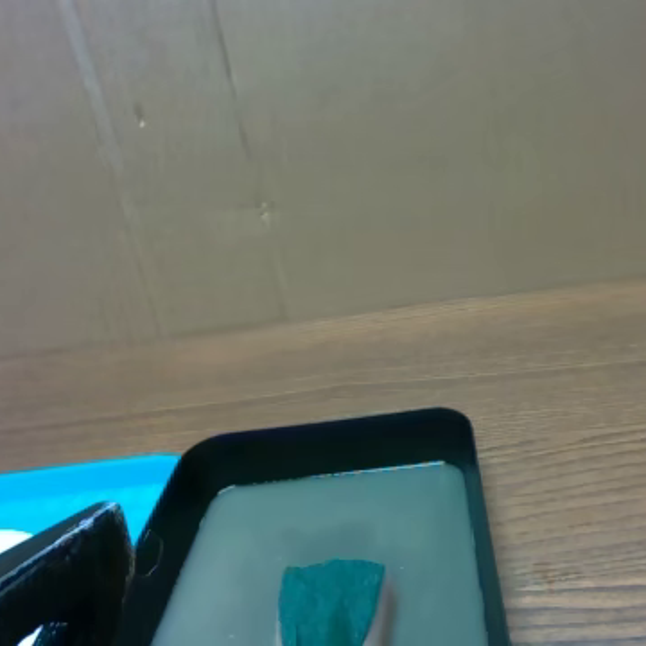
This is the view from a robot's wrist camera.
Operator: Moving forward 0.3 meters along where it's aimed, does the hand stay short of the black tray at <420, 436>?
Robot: no
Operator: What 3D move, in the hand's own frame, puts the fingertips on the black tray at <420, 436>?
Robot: right 0.008 meters, then down 0.155 meters, then forward 0.242 meters
